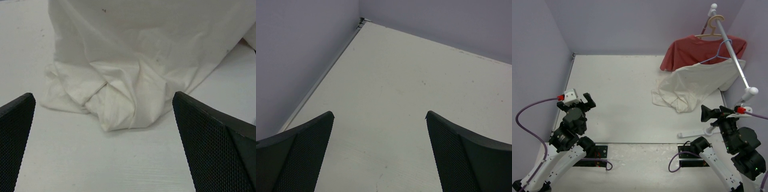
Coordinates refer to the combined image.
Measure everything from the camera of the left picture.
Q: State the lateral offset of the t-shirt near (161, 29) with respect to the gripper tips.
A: 11 centimeters right
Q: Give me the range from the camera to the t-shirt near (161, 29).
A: 45 centimeters
